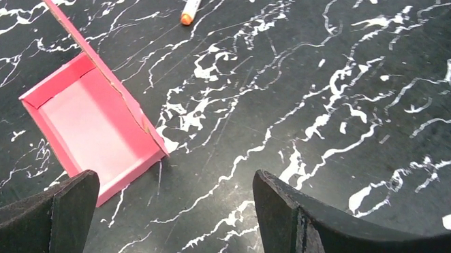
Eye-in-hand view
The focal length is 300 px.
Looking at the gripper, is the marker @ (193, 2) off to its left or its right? Right.
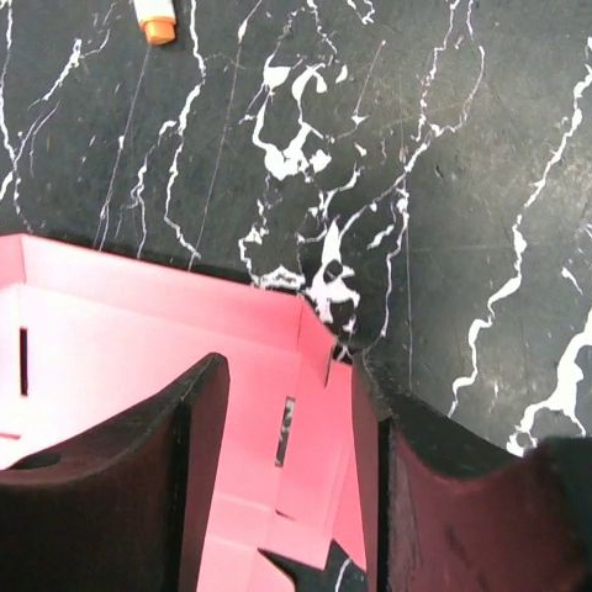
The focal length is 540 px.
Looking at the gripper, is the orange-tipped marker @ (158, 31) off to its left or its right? Left.
